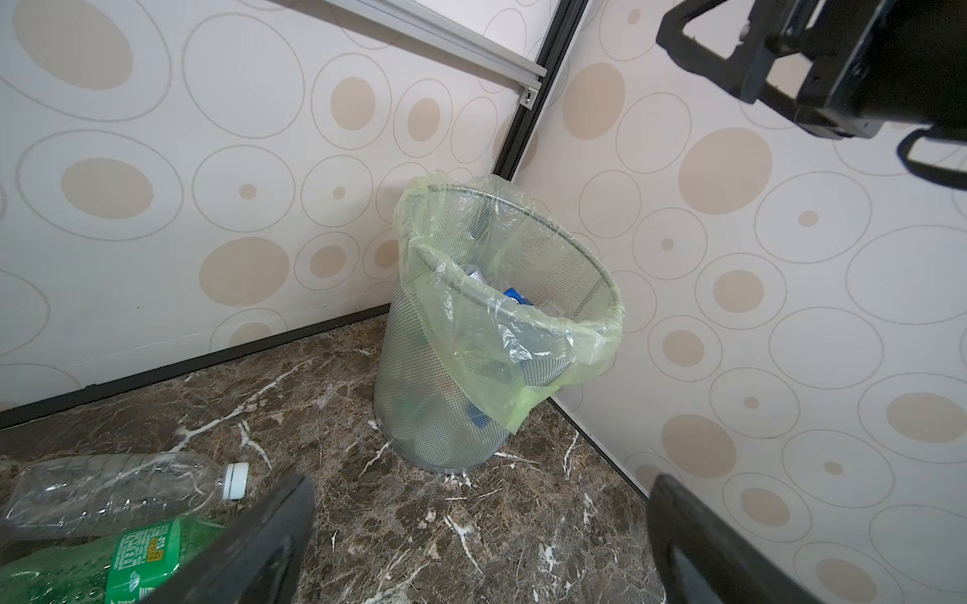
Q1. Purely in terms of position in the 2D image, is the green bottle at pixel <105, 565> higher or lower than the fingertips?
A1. lower

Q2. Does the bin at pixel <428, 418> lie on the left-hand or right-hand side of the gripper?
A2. left

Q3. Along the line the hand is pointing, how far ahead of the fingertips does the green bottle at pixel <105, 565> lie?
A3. roughly 0.083 m

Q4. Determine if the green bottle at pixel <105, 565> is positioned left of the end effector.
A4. yes

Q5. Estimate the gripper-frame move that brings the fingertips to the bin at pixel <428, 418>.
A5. left: 0.057 m, down: 0.210 m and forward: 0.243 m

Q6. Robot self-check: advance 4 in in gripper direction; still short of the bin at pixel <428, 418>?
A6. yes

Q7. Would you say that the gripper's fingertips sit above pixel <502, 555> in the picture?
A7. yes

